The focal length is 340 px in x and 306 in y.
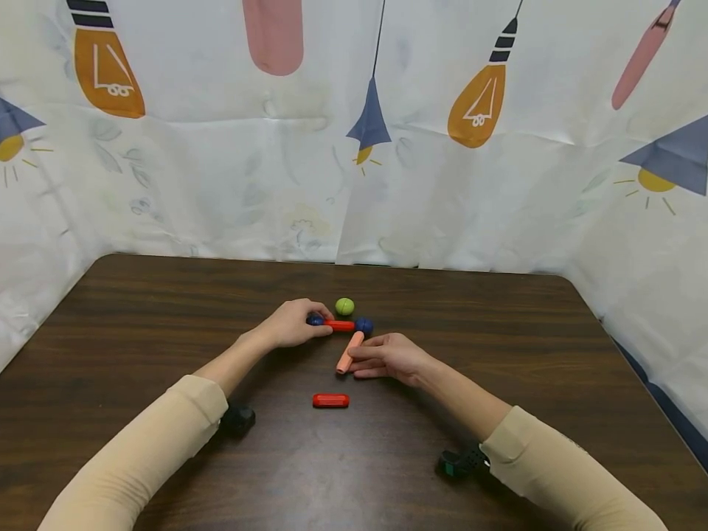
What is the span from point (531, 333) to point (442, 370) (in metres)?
0.267

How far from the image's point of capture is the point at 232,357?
0.427m

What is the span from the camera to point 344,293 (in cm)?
67.7

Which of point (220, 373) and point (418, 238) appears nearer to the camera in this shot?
point (220, 373)

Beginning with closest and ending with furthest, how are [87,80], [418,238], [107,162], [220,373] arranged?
[220,373] → [87,80] → [107,162] → [418,238]

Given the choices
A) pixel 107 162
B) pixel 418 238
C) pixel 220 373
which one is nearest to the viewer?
pixel 220 373

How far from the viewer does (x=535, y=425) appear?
0.391m

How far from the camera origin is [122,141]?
0.535m

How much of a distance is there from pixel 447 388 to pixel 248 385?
290 mm

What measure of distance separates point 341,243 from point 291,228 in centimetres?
10.6

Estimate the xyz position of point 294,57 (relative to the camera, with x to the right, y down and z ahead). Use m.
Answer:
(-0.082, -0.316, 0.464)

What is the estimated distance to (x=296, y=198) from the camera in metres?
0.635

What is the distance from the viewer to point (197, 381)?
0.389 metres

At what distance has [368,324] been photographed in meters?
0.588

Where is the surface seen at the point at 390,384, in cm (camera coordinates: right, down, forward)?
(5.7, 20.7, 53.5)

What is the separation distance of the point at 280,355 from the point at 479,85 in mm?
530

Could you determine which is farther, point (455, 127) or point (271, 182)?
point (271, 182)

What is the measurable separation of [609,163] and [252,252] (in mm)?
693

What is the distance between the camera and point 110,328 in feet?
1.837

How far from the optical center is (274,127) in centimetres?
53.4

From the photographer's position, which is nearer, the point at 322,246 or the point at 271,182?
the point at 271,182

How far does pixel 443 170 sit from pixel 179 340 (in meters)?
0.552

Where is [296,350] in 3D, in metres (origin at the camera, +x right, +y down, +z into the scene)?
(-0.097, 0.159, 0.574)
